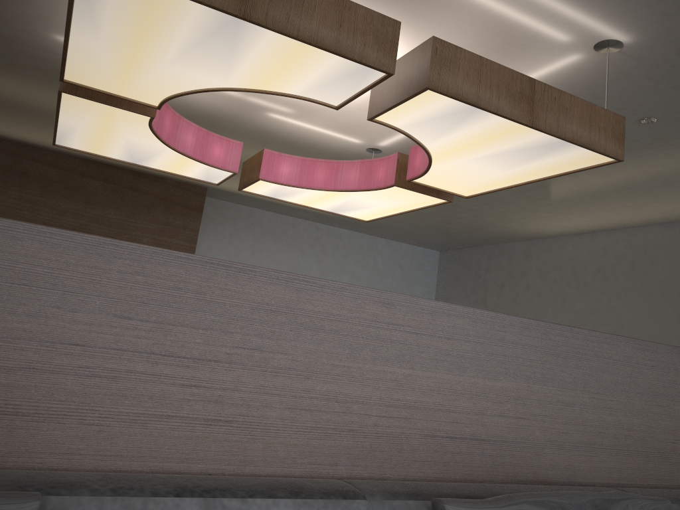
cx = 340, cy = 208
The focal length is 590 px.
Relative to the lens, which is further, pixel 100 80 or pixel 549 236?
pixel 549 236

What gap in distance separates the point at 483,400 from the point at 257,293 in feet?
2.00

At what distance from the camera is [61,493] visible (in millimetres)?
845

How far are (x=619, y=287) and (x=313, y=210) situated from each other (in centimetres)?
367

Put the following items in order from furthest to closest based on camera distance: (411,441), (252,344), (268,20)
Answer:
(268,20) > (411,441) > (252,344)

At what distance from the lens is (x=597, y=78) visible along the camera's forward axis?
326 cm

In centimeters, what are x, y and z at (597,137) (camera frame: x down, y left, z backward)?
(-33, -119, -271)

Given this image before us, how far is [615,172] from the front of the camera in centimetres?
469

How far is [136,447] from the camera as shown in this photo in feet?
3.35

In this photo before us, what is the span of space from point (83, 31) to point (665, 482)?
2448mm

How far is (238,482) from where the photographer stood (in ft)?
3.33

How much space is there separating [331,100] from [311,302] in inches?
59.7

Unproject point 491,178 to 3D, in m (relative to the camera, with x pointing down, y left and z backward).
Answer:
(-0.17, -0.86, -3.34)

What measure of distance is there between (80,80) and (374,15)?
144 centimetres

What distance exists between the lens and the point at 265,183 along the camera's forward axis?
4143 millimetres

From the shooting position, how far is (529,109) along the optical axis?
2.53 metres

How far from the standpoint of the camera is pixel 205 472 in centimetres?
107

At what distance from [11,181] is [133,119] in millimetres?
3828

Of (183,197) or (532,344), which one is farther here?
(183,197)

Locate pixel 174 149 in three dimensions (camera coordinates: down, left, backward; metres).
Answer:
(-0.37, 1.01, -3.60)

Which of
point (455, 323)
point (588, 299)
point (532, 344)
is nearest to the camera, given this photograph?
point (455, 323)

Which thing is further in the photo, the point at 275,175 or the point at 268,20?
the point at 275,175

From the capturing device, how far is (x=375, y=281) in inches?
339
